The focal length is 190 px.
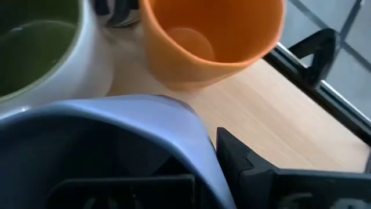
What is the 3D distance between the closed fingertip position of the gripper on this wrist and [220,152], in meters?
0.033

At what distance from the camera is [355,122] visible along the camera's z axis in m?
0.278

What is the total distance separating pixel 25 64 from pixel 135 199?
178 mm

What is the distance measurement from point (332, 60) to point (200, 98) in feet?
0.652

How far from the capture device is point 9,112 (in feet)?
0.266

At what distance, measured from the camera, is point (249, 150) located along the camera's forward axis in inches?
3.01

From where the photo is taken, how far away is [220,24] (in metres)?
0.167

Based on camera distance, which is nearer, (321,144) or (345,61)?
(321,144)

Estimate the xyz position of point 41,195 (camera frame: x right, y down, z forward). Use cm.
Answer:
(-6.8, 4.1, 8.5)

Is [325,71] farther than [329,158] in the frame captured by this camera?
Yes

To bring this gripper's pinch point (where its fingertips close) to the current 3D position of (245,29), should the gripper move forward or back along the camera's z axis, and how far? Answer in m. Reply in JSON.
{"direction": "forward", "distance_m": 0.034}

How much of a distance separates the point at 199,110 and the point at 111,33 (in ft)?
0.377

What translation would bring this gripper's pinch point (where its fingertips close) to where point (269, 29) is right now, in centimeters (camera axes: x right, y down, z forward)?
(4.0, -6.6, 1.0)

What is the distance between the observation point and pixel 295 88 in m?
0.228

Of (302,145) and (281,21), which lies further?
(302,145)

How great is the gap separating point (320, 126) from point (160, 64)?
21.4 centimetres

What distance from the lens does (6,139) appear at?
0.062m

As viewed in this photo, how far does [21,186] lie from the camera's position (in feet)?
0.249

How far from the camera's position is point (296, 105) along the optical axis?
22.5 cm

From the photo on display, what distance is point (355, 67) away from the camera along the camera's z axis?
1.599 m

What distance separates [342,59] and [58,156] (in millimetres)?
2053

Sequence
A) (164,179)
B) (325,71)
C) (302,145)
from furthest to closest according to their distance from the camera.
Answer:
(325,71) > (302,145) > (164,179)

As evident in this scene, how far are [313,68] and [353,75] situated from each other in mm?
1796

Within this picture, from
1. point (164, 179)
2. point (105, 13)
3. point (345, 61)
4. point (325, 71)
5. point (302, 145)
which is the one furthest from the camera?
point (345, 61)

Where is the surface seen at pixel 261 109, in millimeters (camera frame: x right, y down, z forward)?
(81, 5, 211)

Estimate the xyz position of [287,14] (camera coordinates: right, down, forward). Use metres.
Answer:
(0.780, -0.720, 1.478)

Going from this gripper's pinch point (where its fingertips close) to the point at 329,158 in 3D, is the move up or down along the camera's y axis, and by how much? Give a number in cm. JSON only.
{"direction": "down", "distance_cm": 4.6}
